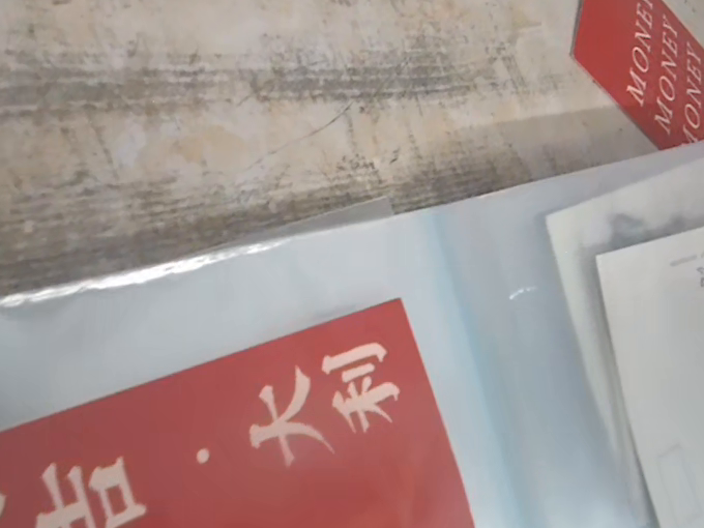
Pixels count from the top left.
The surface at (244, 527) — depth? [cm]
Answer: 15.4 cm
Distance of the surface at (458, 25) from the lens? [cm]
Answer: 27.1 cm
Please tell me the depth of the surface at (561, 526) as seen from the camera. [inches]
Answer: 8.5 in
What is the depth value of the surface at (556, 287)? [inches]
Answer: 9.2 in
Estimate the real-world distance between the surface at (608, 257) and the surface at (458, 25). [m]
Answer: 0.099 m
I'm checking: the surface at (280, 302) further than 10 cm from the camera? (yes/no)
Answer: Yes
